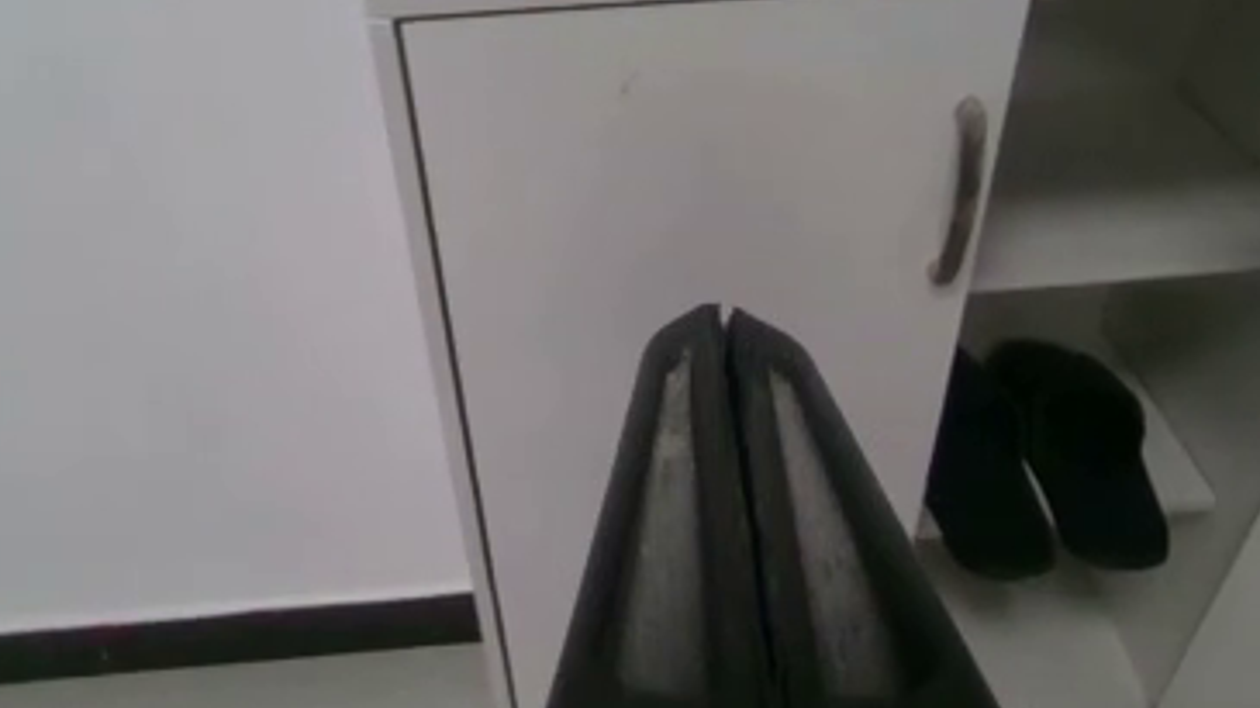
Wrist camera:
the black slipper at (1085, 423) - width - 8.1 cm
line length the black slipper at (1085, 423) to the slim handle at (947, 264) - 33.5 cm
the slim handle distance from lens - 48.8 cm
